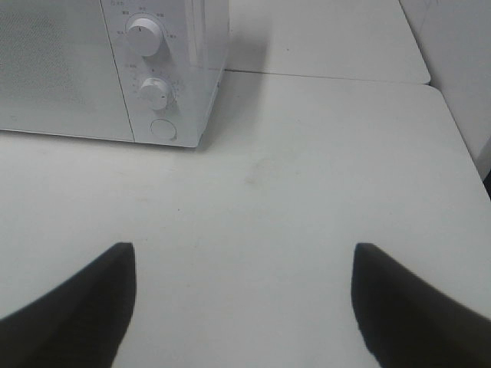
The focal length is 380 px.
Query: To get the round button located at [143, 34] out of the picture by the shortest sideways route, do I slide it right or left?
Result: Left.
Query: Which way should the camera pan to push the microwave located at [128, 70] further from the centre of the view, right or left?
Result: Right.
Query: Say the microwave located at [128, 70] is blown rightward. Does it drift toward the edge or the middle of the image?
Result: The middle.
